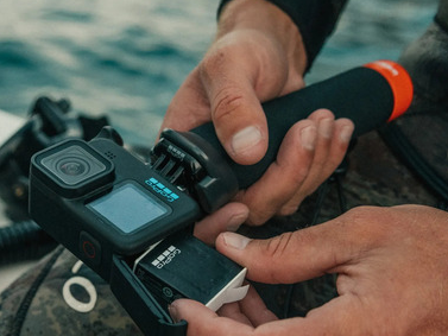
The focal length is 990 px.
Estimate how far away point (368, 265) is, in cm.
38.0
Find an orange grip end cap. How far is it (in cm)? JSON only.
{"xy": [396, 84], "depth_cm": 46.8}
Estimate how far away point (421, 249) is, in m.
0.380
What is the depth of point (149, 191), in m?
0.401
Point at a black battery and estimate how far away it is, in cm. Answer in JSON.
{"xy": [190, 272], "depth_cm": 38.8}
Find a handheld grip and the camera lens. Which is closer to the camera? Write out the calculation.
Handheld grip: at (332, 94), depth ≈ 45.9 cm
Camera lens: at (74, 165), depth ≈ 39.4 cm
Compare the depths: 39.4 < 45.9
Answer: camera lens
